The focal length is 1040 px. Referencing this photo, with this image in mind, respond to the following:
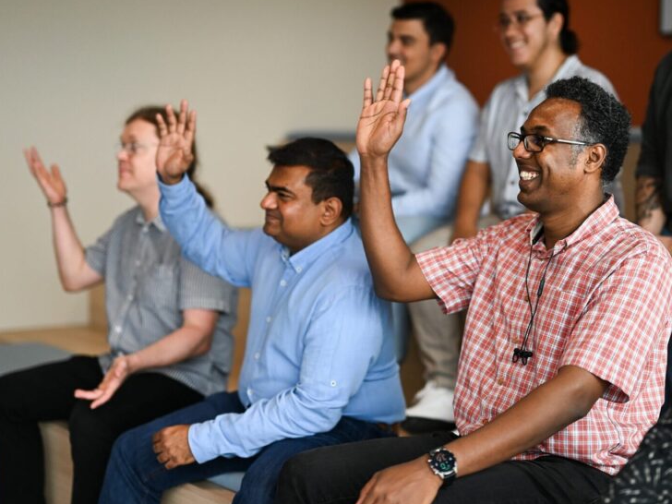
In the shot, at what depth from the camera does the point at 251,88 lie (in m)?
5.21

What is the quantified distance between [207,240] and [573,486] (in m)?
1.24

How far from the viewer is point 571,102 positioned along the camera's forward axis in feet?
6.57

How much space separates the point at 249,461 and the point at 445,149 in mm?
1359

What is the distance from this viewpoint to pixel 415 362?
3.44m

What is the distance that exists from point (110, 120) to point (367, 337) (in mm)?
2857

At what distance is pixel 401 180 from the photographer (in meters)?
3.53

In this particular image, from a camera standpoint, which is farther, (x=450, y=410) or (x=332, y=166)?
(x=450, y=410)

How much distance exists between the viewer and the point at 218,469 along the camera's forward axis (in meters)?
2.45

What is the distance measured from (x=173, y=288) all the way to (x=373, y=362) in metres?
0.77

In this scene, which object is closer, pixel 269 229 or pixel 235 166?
pixel 269 229

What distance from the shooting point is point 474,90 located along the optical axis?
5397 millimetres

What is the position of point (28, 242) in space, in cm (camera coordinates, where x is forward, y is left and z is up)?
(466, 137, 4)

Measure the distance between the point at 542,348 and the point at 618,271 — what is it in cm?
21

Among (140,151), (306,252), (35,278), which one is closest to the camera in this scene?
(306,252)

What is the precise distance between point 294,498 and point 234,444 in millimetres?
381

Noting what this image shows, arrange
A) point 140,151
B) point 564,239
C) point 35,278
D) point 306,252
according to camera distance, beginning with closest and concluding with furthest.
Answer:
1. point 564,239
2. point 306,252
3. point 140,151
4. point 35,278

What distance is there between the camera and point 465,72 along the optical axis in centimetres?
546

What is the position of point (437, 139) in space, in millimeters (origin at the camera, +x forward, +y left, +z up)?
(3404, -334, 370)

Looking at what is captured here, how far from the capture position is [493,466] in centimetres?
182

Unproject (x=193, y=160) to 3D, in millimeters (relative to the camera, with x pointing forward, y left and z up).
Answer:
(2785, 381, 246)

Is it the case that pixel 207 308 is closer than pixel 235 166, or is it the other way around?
pixel 207 308

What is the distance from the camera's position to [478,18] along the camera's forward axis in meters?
5.34
